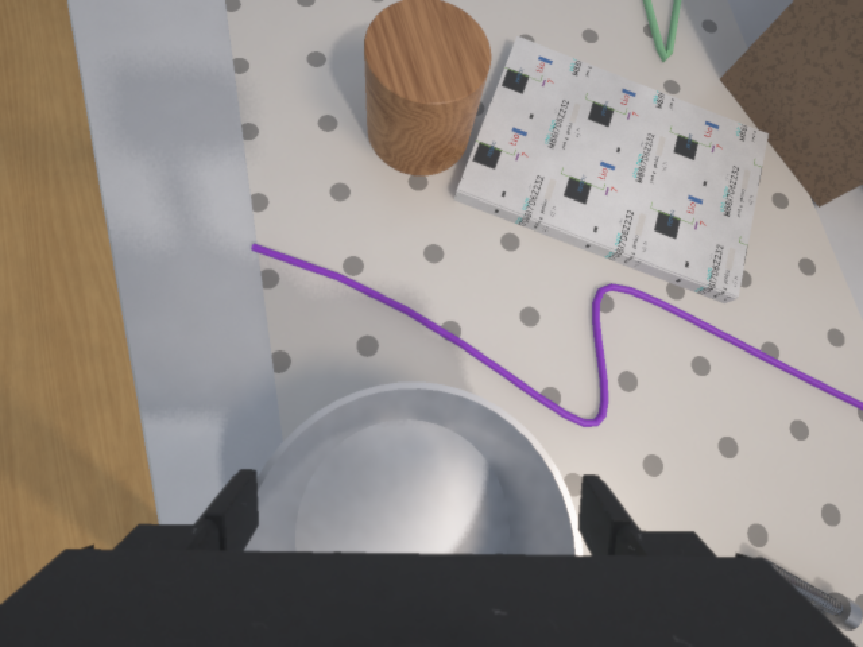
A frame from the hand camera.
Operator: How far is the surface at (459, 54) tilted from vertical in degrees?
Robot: 90
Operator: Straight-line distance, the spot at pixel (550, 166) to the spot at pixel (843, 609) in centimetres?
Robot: 27.4
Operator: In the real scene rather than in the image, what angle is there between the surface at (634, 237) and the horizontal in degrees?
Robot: 0
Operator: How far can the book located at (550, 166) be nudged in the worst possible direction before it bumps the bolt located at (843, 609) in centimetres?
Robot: 13.6
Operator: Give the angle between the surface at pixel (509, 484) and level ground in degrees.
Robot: 74
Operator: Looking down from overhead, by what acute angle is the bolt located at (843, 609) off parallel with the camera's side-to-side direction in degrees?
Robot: 30
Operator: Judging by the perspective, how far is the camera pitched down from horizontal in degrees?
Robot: 75
